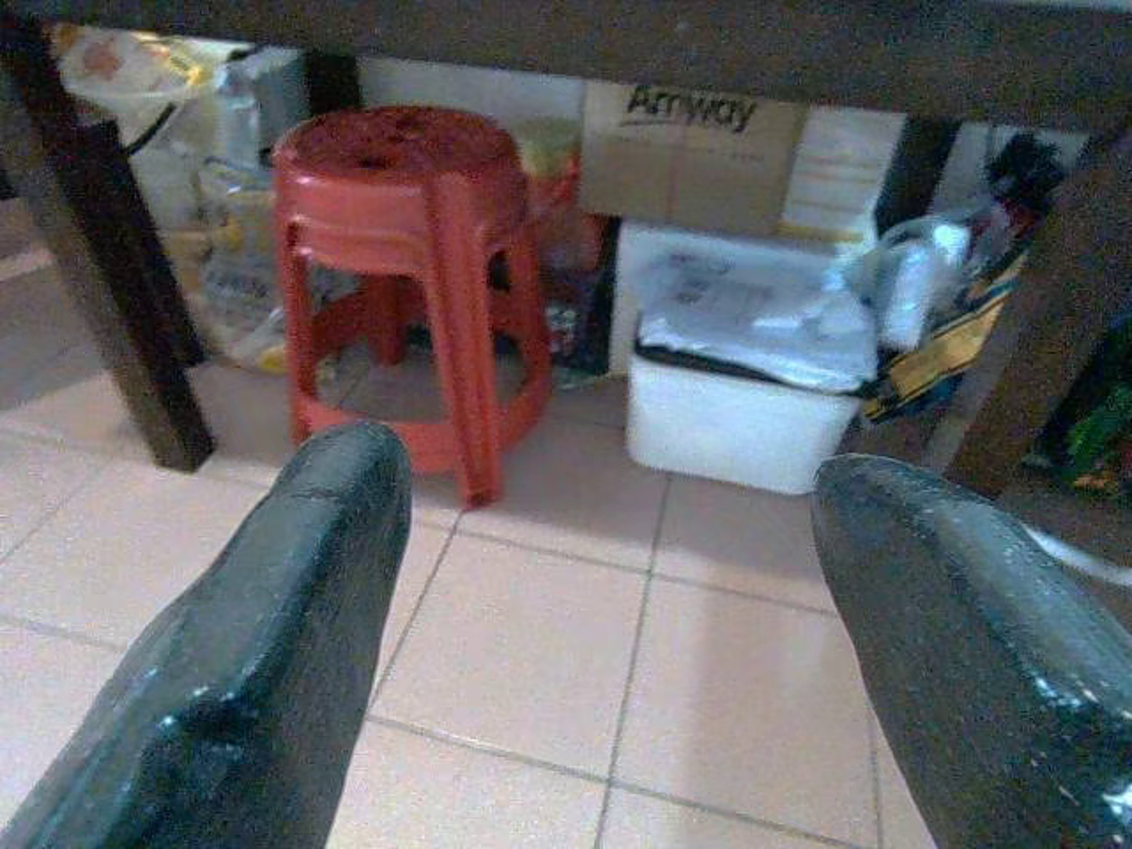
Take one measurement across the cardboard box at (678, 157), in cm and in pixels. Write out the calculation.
Actual size ~ 29.5 cm
Endpoints: (583, 146), (788, 170)
Size in pixels = sqrt((788 - 583)**2 + (170 - 146)**2) = 206 px
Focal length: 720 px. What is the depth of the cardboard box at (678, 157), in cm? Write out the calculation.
Distance = focal length * actual size / size in pixels = 720 * 29.5 / 206 = 103.1 cm
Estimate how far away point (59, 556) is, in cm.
93.7
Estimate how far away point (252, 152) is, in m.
1.173
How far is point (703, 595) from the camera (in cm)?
94.1
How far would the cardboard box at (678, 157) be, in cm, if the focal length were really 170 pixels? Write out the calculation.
Distance = focal length * actual size / size in pixels = 170 * 29.5 / 206 = 24.3 cm
